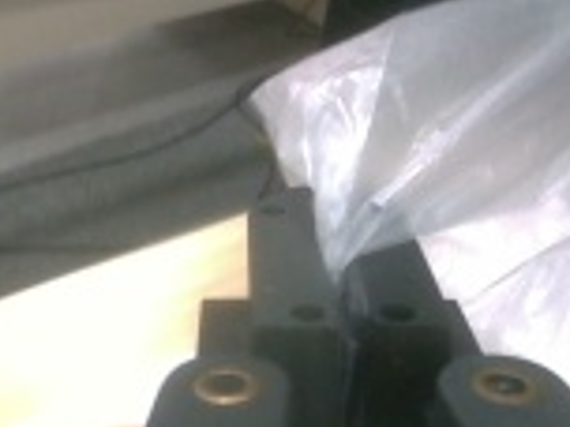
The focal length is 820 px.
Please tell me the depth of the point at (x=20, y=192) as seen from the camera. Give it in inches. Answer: 62.4 in
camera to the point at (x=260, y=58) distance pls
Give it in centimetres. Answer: 210.1 cm
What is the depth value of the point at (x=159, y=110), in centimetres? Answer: 186.3 cm
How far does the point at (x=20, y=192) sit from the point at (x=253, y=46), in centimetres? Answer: 80.2 cm
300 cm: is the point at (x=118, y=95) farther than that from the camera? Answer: no
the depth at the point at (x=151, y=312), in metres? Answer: 0.457 m
